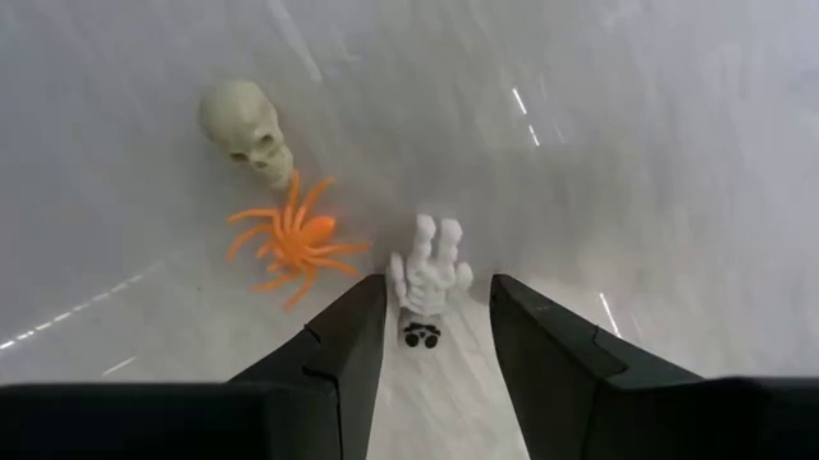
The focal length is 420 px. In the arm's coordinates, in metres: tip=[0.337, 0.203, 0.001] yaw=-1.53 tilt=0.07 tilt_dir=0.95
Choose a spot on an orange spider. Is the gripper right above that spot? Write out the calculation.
Orange spider: pixel (294, 240)
Where the gripper would land: (446, 295)
Gap right in the picture ≈ -0.040 m
Gap up in the picture ≈ 0.015 m
Picture right, in the arm's axes = (cos(yaw), sin(yaw)) = (cos(-1.53), sin(-1.53)) = (0.041, -0.999)
Picture up, in the arm's axes = (-sin(yaw), cos(yaw)) = (0.999, 0.041)
Move = gap right × picture right + gap up × picture up = -0.040 × (0.041, -0.999) + 0.015 × (0.999, 0.041) = (0.013, 0.041) m
Goal = tip + move = (0.337, 0.203) + (0.013, 0.041) = (0.350, 0.244) m
Length of the move = √(0.013² + 0.041²) = 0.043 m
Lined up (within 0.02 m)? 0.043 ≥ 0.02, so no
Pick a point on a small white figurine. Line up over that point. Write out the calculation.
Small white figurine: pixel (430, 281)
Where the gripper would land: (446, 295)
Gap right in the picture ≈ -0.004 m
Gap up in the picture ≈ 0.004 m
Picture right, in the arm's axes = (cos(yaw), sin(yaw)) = (cos(-1.53), sin(-1.53)) = (0.041, -0.999)
Picture up, in the arm's axes = (-sin(yaw), cos(yaw)) = (0.999, 0.041)
Move = gap right × picture right + gap up × picture up = -0.004 × (0.041, -0.999) + 0.004 × (0.999, 0.041) = (0.004, 0.004) m
Goal = tip + move = (0.337, 0.203) + (0.004, 0.004) = (0.341, 0.207) m
Length of the move = √(0.004² + 0.004²) = 0.006 m
Already lined up (within 0.02 m)? 0.006 < 0.02, so yes
